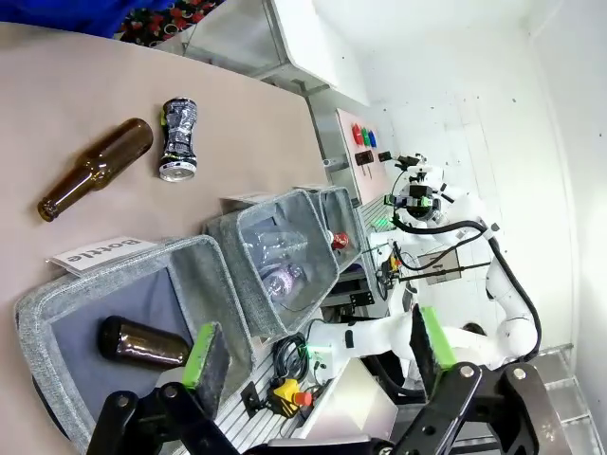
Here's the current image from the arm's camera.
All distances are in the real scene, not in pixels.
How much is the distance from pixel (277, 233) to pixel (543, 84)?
2.408 m
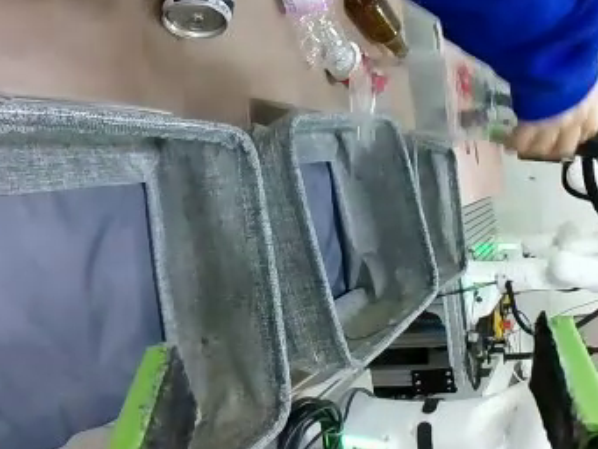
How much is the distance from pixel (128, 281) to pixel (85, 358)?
0.067 m
